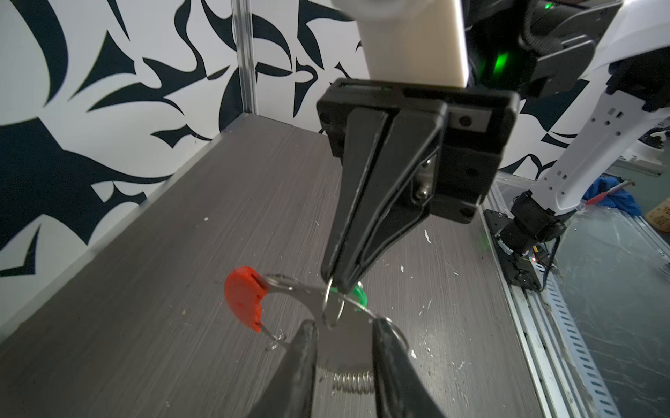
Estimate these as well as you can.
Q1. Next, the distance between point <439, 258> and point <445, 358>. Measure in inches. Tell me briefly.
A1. Close to 7.1 inches.

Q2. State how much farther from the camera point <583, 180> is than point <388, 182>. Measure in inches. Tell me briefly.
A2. 10.9 inches more distance.

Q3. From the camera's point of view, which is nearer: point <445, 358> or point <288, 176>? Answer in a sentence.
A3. Point <445, 358> is closer to the camera.

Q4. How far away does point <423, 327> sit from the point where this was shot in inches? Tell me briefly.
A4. 15.3 inches.

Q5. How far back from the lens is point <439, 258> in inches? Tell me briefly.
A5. 19.4 inches from the camera.

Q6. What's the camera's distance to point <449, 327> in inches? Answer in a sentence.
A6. The depth is 15.6 inches.

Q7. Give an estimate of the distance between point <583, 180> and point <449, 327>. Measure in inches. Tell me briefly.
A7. Looks like 12.3 inches.

